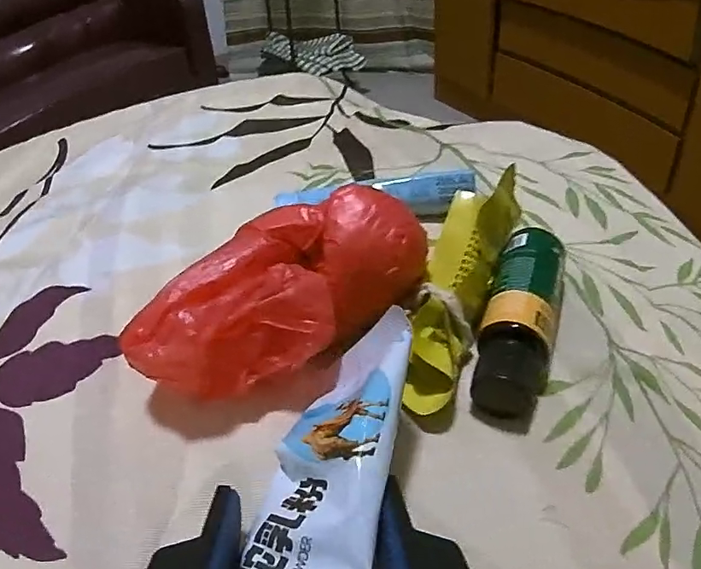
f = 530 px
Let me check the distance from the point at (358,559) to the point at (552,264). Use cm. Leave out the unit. 12.0
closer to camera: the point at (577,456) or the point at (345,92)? point at (577,456)
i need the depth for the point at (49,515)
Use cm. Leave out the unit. 12.0
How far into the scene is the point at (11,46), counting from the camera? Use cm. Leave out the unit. 153.0
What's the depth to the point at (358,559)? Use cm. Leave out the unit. 9.2
